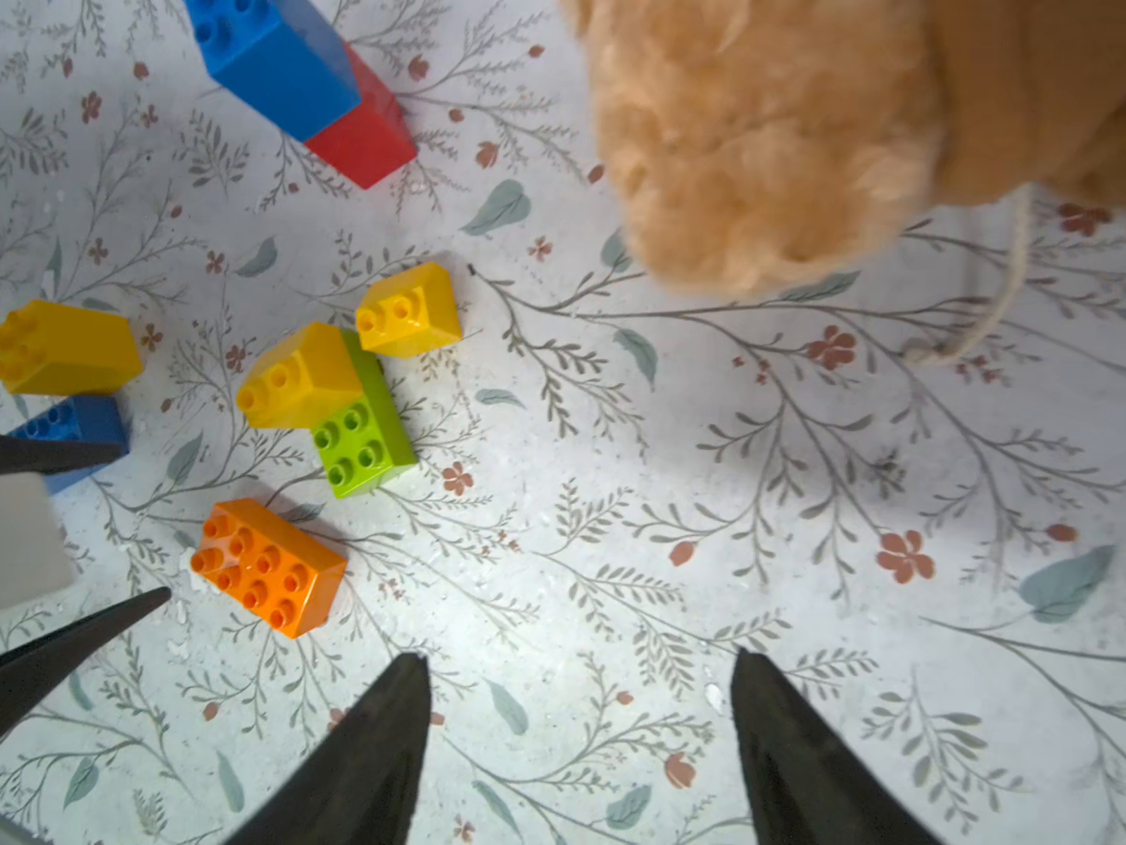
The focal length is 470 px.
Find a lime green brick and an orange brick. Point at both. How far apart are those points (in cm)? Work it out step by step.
Lime green brick: at (360, 438), depth ≈ 20.2 cm
Orange brick: at (269, 568), depth ≈ 20.7 cm
Difference across the image ≈ 6.8 cm
Depth difference = 20.7 − 20.2 = 0.5 cm
Total distance = √(difference across the image² + depth difference²) = √(6.8² + 0.5²) = 6.8 cm
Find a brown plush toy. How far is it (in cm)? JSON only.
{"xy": [789, 132], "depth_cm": 10.3}
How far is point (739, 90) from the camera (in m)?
0.105
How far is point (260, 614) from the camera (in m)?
0.210
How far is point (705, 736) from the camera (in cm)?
18.7
